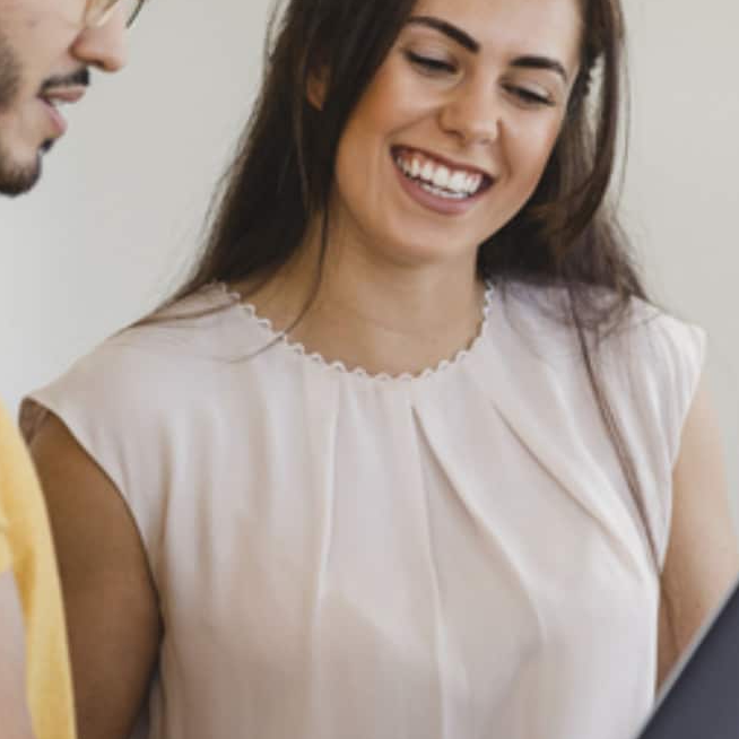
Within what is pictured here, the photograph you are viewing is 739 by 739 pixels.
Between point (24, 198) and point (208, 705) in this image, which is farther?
point (24, 198)

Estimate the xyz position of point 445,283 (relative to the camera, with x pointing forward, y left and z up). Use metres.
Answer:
(1.79, -0.07, 0.08)

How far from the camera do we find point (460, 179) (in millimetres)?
1677

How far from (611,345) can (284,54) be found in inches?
16.5

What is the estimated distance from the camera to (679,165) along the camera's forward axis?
12.3 ft

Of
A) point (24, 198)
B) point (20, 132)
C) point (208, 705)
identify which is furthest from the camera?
point (24, 198)

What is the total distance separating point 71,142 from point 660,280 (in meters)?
1.19

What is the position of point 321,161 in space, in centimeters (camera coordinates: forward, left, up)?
(174, 4, 19)

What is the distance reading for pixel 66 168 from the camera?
3.57 metres

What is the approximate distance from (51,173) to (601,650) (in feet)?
7.26

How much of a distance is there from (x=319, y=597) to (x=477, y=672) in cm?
15

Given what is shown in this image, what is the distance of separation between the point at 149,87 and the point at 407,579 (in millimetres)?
2177

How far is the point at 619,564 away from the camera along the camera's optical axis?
1653 millimetres

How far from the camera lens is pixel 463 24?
167 cm

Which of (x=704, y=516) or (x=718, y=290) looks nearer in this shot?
(x=704, y=516)

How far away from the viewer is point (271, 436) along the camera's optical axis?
168 cm

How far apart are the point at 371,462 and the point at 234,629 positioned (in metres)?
0.21

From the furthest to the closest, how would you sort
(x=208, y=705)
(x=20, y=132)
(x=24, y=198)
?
(x=24, y=198) → (x=208, y=705) → (x=20, y=132)

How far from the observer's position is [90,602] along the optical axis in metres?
1.57

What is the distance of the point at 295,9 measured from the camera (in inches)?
69.6

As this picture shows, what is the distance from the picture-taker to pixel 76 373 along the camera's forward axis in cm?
166

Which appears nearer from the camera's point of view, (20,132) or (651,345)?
(20,132)

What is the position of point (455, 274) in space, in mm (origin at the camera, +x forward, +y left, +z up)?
(1794, -83, 92)
